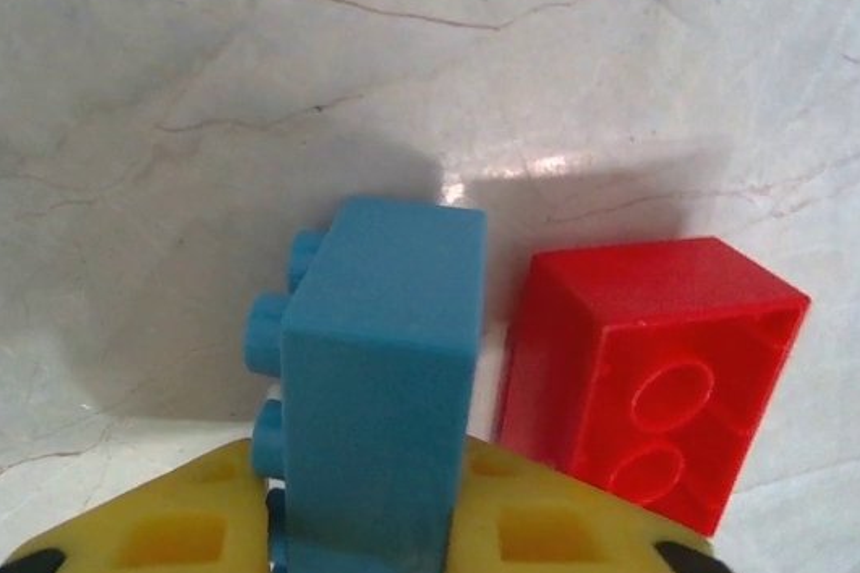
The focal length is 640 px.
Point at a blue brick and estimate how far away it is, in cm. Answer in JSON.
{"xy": [383, 381], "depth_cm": 6.2}
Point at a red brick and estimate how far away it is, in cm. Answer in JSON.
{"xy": [645, 373], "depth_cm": 8.7}
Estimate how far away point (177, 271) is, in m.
0.089
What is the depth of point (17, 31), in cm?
7.1
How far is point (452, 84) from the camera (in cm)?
8.5
